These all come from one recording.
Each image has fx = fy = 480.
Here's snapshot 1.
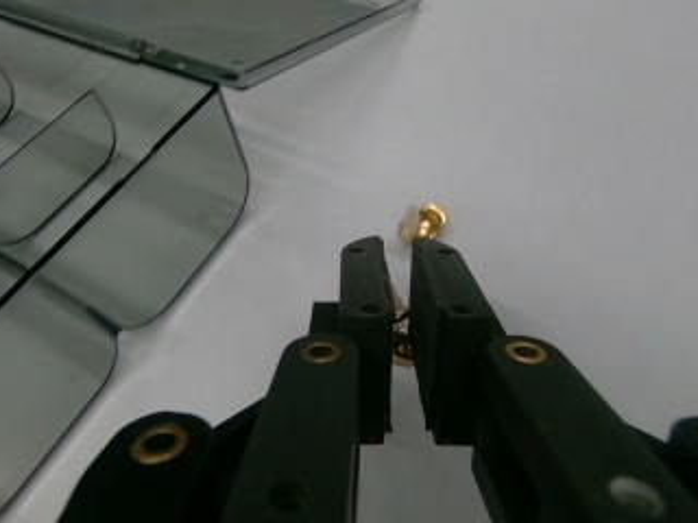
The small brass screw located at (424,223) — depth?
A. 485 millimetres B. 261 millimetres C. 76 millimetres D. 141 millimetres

D

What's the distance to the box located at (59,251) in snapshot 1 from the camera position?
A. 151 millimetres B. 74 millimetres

A

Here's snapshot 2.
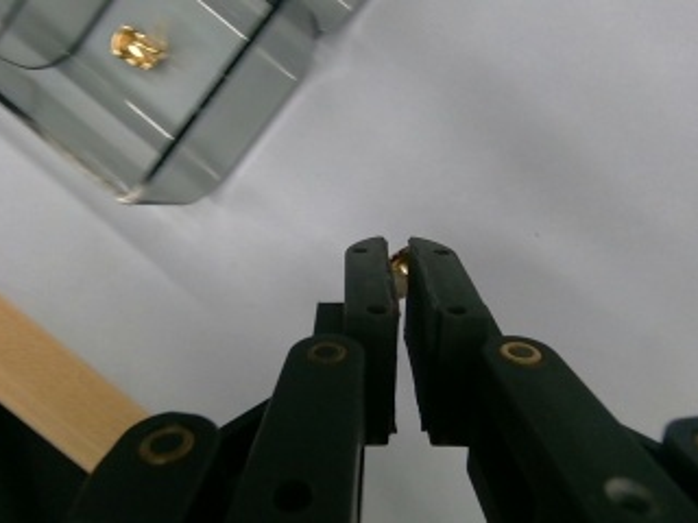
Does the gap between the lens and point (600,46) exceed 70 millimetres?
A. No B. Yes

B

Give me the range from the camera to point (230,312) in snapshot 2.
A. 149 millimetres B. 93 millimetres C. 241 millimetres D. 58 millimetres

A

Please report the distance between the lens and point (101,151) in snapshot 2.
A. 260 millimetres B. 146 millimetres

B

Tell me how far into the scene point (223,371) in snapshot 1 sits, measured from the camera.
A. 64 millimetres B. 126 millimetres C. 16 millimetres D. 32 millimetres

B

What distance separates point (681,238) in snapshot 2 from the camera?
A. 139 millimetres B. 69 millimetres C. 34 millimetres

A

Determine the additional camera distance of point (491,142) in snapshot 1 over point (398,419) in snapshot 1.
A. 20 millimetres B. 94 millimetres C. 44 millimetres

C

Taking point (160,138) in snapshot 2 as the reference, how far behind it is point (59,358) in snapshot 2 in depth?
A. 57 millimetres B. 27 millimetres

B

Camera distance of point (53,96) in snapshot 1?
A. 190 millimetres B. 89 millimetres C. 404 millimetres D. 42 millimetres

A

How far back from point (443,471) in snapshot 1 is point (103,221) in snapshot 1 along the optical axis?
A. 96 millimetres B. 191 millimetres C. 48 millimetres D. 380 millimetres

C

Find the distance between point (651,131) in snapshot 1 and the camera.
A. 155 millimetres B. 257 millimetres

A

